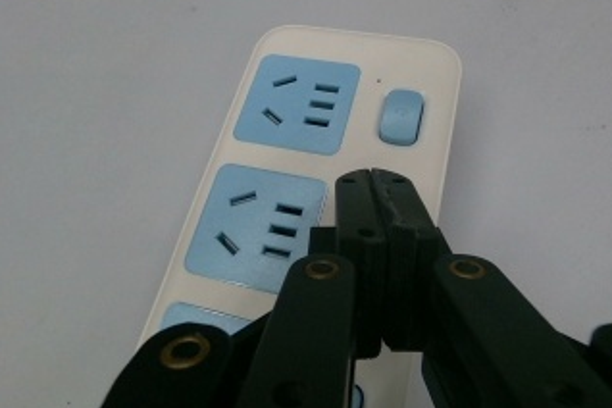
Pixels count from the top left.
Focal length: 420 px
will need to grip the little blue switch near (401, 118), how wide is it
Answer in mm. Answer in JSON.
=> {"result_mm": 11}
